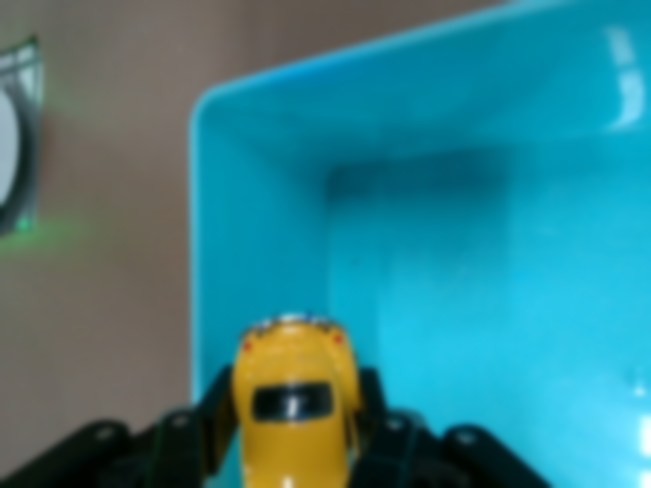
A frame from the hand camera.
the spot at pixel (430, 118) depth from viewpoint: 7 inches
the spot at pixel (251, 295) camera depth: 7 inches
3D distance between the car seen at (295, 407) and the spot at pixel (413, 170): 6 inches
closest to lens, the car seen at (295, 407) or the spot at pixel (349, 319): the car seen at (295, 407)
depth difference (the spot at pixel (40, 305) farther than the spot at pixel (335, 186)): 6 inches
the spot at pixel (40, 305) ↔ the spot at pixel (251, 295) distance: 13 inches
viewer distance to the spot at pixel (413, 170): 9 inches
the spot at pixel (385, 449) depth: 4 inches
